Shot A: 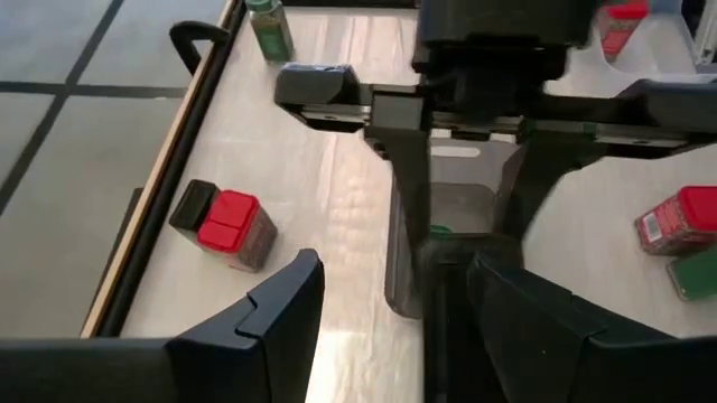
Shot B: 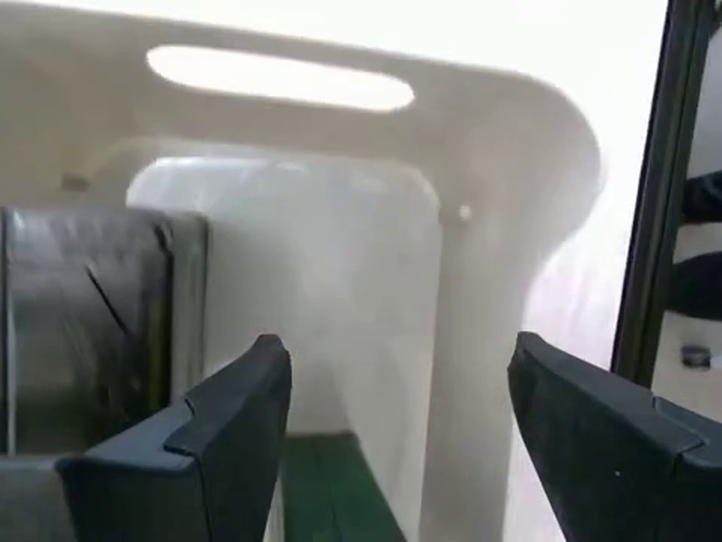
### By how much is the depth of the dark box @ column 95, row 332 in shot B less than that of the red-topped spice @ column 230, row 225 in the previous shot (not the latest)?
284 millimeters

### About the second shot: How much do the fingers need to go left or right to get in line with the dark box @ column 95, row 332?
54 millimeters to the left

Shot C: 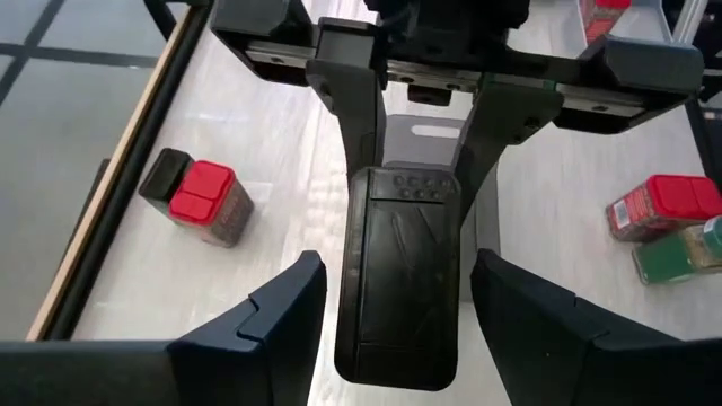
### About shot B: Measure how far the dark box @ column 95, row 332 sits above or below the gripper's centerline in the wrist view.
18 millimeters up

